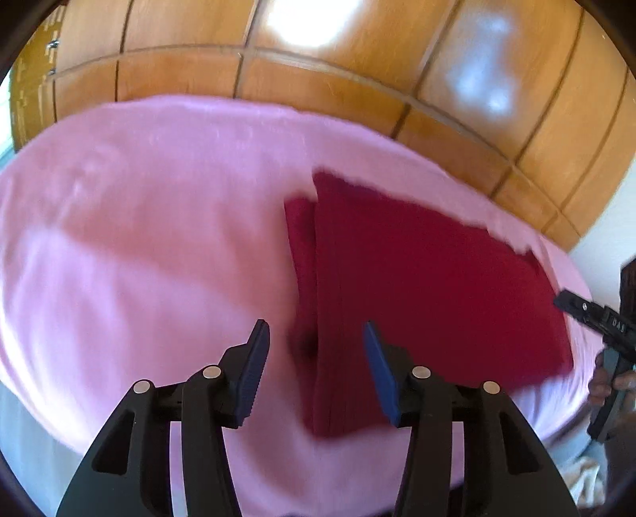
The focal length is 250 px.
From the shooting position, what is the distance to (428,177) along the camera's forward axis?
0.468 metres

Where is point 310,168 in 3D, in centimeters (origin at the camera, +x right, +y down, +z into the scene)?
(-0.8, -13.8, 33.5)

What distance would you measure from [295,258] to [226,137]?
27.3 cm

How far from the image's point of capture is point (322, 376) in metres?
0.143

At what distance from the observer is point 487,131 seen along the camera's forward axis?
47.2 cm

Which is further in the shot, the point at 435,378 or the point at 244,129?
the point at 244,129

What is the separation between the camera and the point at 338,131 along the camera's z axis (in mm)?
483

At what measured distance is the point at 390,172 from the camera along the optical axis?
0.411 meters

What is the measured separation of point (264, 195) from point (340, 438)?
0.246 metres

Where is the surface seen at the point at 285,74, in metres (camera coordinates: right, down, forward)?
(-0.072, -0.446, 0.446)

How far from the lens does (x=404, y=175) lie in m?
0.425

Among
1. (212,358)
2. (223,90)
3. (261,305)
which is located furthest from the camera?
(223,90)

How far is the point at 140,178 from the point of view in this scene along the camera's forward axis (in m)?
0.235

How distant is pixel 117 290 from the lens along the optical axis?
0.142 metres

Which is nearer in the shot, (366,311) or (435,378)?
(435,378)

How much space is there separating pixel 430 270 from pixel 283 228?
0.514ft

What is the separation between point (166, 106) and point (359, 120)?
18.35 inches

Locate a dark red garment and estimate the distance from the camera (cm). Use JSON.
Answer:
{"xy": [417, 286], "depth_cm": 21.5}

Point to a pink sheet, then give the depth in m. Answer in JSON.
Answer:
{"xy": [159, 239], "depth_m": 0.190}
